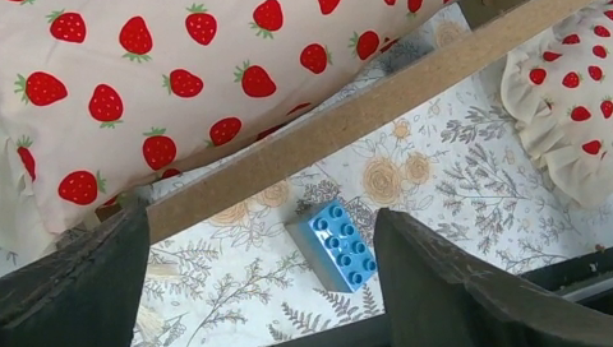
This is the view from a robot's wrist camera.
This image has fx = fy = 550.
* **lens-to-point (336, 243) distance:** 40.7 cm
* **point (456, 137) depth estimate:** 53.5 cm
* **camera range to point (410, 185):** 50.0 cm
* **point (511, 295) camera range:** 8.8 cm
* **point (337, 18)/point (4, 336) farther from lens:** Point (337, 18)
